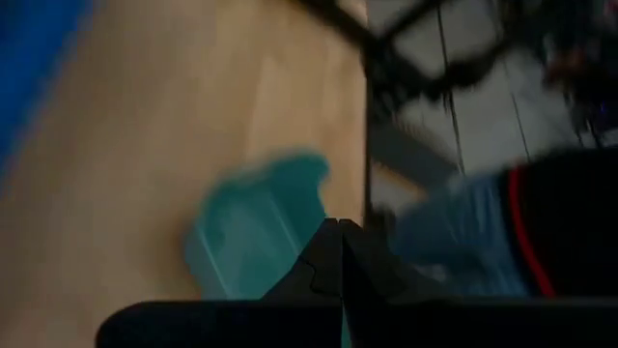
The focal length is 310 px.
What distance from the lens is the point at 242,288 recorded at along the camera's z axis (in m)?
0.381

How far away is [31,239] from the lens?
0.922 feet

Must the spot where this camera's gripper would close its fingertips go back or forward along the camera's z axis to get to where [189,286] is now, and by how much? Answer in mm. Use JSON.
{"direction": "forward", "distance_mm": 243}

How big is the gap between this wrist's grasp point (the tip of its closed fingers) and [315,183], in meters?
0.299

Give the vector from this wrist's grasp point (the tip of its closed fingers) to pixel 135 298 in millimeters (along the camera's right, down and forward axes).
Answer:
(-188, 104, 206)

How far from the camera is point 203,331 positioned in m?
0.036

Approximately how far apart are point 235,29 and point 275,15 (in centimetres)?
11.5

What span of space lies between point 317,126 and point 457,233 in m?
0.300

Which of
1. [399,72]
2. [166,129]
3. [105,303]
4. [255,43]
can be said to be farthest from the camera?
[399,72]

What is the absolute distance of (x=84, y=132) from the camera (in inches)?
13.21

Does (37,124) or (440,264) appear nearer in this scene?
(37,124)

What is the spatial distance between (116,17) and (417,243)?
0.553 meters

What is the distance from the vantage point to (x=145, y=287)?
324 millimetres

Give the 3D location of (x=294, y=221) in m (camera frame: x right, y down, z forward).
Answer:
(-0.023, 0.062, 0.434)

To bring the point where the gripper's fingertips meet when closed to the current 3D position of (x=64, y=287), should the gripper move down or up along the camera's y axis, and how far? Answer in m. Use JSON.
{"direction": "down", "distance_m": 0.082}

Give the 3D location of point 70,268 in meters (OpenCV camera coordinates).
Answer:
(-0.226, 0.086, 0.291)

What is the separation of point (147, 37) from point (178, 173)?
0.638ft

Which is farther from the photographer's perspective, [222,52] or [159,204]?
[222,52]

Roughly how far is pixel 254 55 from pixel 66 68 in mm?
271

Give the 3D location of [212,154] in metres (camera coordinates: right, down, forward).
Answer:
(-0.133, -0.031, 0.425)

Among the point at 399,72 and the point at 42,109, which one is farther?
the point at 399,72

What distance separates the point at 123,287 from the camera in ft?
1.020

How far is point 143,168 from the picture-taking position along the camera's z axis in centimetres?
36.1

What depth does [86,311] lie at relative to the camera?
28.7 centimetres

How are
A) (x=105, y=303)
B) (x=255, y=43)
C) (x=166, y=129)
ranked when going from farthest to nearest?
(x=255, y=43)
(x=166, y=129)
(x=105, y=303)

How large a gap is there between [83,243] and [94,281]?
39 mm

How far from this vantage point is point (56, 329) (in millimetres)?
271
